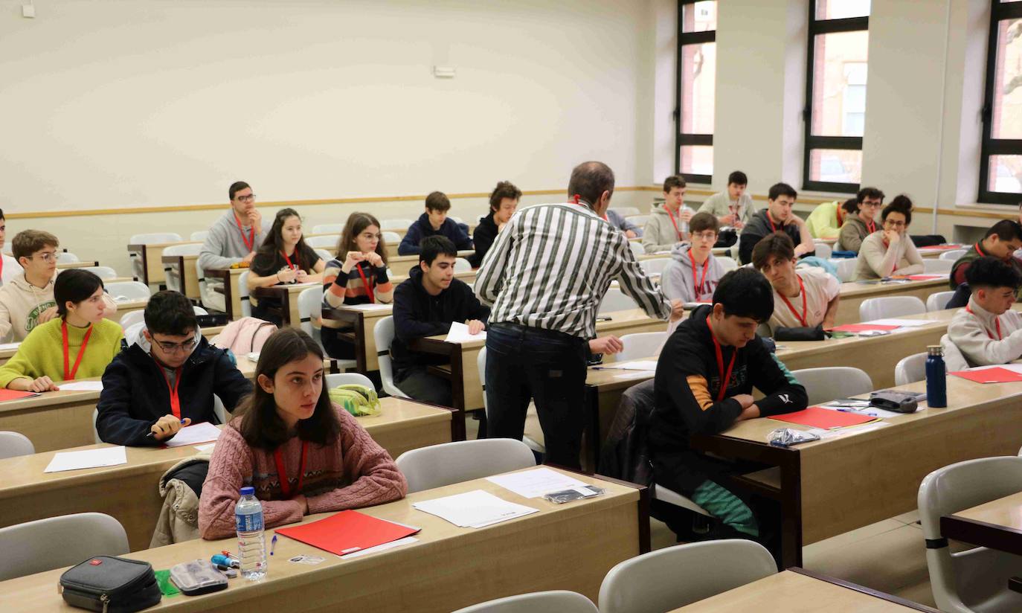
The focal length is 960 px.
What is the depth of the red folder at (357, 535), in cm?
244.1
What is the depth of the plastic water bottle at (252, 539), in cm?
229.5
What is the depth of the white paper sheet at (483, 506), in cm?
260.0
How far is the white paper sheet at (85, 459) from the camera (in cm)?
310.5
